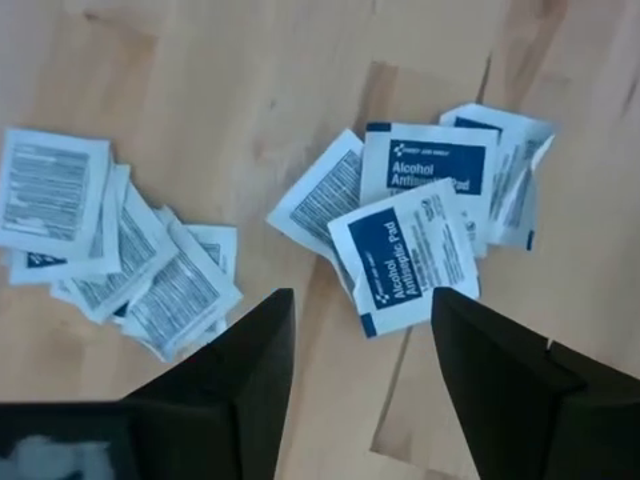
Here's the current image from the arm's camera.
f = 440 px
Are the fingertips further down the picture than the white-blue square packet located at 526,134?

Yes

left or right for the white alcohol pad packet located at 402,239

Right

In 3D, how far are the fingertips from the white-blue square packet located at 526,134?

10.6 cm

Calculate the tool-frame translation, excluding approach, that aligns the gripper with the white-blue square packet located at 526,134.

Right 6.5 cm; up 3.5 cm

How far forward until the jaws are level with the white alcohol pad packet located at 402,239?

6.2 cm

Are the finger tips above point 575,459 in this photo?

Yes

